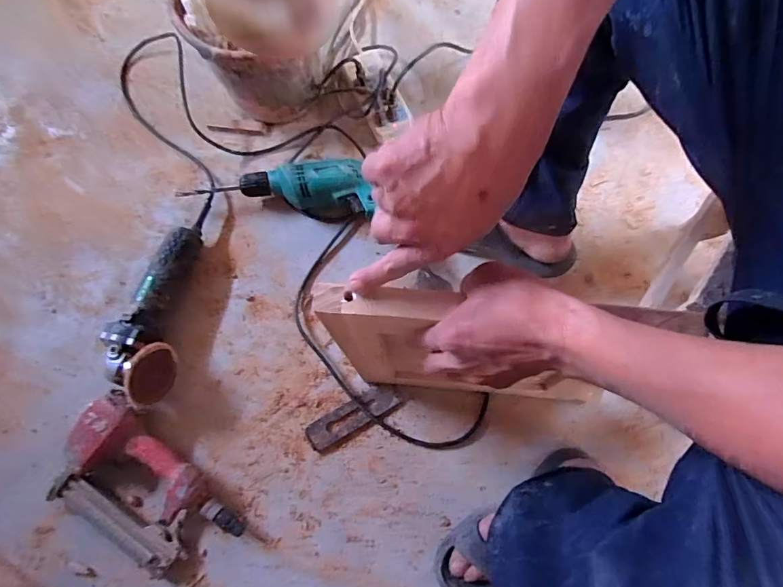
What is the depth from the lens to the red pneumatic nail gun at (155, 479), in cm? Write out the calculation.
Edge pixels: (100, 397), (242, 535)
True span across the line of sight ≈ 27.8 cm
Span in pixels = √((242 − 100)² + (535 − 397)²) = 198 px
Focal length ≈ 430 px
Depth = focal length × true span ÷ span in pixels = 430 × 27.8 ÷ 198 = 60.4 cm
